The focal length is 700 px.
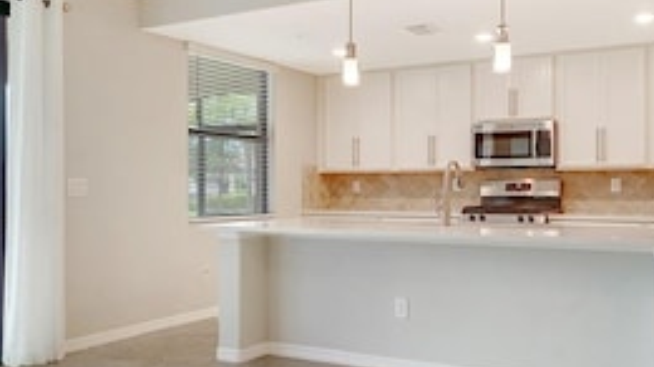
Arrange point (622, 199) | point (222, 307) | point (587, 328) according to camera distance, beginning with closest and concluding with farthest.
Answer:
point (587, 328) < point (222, 307) < point (622, 199)

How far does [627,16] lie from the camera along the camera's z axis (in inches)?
197

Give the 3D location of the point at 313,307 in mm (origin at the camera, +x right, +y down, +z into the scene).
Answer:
(-94, 819, 4591)

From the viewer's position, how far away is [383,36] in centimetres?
564

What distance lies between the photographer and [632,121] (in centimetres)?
599

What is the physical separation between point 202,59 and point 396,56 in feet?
5.83

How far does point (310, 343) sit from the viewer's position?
4.59 meters

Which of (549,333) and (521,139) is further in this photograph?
(521,139)

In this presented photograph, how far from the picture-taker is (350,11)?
480 cm

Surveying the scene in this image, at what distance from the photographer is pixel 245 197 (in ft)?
22.1

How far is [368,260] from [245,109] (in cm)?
282

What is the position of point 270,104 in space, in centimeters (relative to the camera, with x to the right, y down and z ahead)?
(-56, -78, 690)

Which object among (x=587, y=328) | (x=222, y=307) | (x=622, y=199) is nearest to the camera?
(x=587, y=328)

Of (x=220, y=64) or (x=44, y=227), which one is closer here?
(x=44, y=227)

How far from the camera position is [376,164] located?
720 centimetres

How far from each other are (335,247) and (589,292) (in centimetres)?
154

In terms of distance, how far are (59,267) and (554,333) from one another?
3.02 meters

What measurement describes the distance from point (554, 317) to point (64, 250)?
10.1 ft

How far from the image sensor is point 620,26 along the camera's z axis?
530 cm

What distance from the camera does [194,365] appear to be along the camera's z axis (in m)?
4.36

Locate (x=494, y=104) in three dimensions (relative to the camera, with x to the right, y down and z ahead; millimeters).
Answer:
(1560, -739, 6587)

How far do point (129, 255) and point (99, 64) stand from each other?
142 cm
